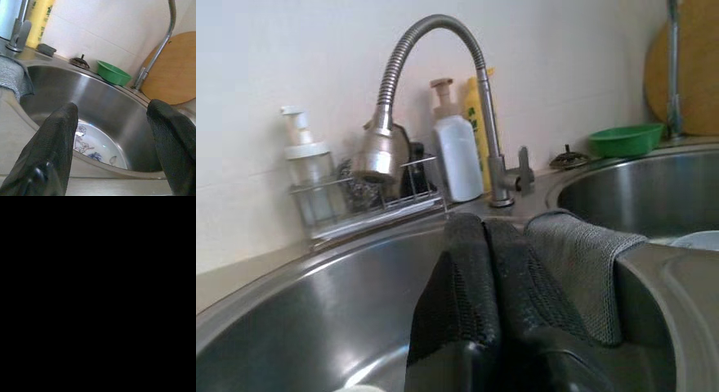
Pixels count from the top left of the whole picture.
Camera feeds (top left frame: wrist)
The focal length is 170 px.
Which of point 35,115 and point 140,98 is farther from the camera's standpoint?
point 140,98

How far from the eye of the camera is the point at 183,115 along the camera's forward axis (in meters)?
0.08

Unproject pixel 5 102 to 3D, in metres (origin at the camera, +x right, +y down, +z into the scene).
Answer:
(-0.116, 0.006, 0.206)

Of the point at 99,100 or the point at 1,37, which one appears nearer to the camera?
the point at 1,37

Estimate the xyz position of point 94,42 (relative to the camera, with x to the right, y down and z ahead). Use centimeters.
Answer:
(-1.4, -20.1, 59.3)

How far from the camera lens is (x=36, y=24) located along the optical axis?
1.505 ft

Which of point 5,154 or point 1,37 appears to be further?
point 1,37

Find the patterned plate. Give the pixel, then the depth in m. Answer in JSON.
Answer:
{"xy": [98, 149], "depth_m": 0.437}

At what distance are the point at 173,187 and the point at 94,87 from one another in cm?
47.6

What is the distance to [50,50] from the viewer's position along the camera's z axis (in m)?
0.52

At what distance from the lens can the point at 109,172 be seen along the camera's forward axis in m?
0.17

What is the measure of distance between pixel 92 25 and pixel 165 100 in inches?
14.09

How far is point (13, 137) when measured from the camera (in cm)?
15.8

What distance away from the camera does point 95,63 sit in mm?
632

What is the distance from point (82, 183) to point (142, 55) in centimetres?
63.1

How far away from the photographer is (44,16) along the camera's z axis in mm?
462

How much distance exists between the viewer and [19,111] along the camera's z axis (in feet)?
0.66

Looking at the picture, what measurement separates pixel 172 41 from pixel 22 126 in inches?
24.79
